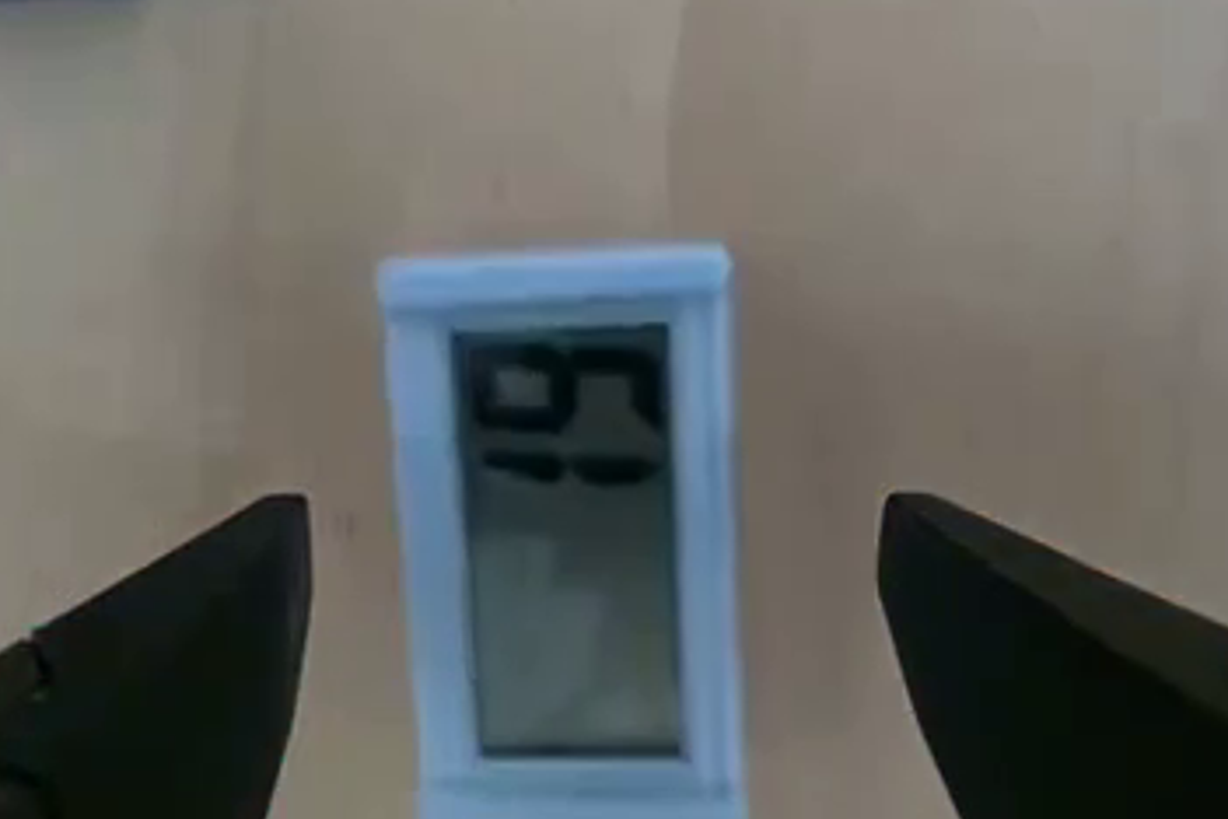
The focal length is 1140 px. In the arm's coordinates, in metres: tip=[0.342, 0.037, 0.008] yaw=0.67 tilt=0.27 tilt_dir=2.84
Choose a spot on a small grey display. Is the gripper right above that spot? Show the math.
Small grey display: at (561, 540)
Where the gripper would land: (623, 508)
Error right in the picture ≈ -0.006 m
Error up in the picture ≈ -0.004 m
Picture right, in the arm's axes = (cos(yaw), sin(yaw)) = (cos(0.67), sin(0.67)) = (0.784, 0.621)
Picture up, in the arm's axes = (-sin(yaw), cos(yaw)) = (-0.621, 0.784)
Move = error right × picture right + error up × picture up = -0.006 × (0.784, 0.621) + (-0.004) × (-0.621, 0.784) = (-0.002, -0.007) m
Goal = tip + move = (0.342, 0.037) + (-0.002, -0.007) = (0.340, 0.030) m
Length of the move = √((-0.002)² + (-0.007)²) = 0.007 m
Lined up (within 0.02 m)? 0.007 < 0.02, so yes
